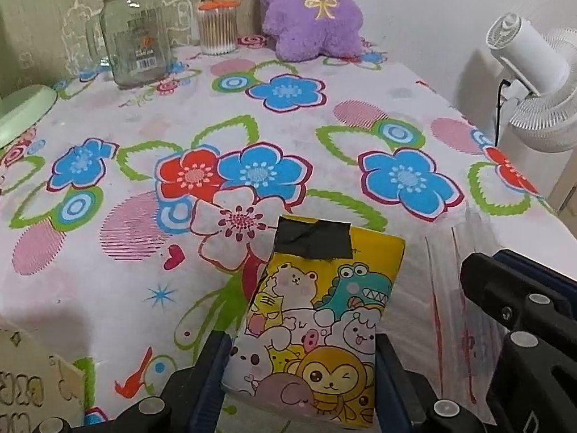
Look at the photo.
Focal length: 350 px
**Suppose the photo is turned upside down. Does the yellow cartoon tissue pack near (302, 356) end up nearer the top than the purple plush rabbit?
(A) yes
(B) no**
A

**If the yellow cartoon tissue pack and the purple plush rabbit were slid sideways until both sat on one line of sight from the camera, which would be hidden behind the other, the yellow cartoon tissue pack or the purple plush rabbit?
(A) the yellow cartoon tissue pack
(B) the purple plush rabbit**
B

**Cropping away the lower part of the picture bit by bit, which of the yellow cartoon tissue pack or the purple plush rabbit is the last to remain?
(A) the yellow cartoon tissue pack
(B) the purple plush rabbit**
B

